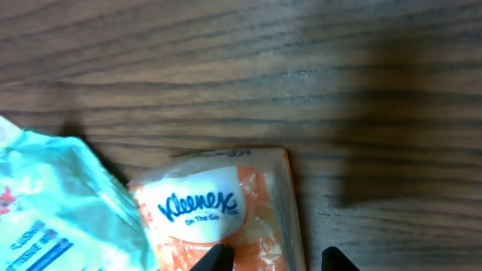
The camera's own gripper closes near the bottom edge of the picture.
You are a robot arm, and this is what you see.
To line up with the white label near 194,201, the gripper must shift left.
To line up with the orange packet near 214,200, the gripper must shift left.
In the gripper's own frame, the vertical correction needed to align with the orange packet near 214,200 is 20 mm up.
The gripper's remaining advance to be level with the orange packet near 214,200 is 5 mm.
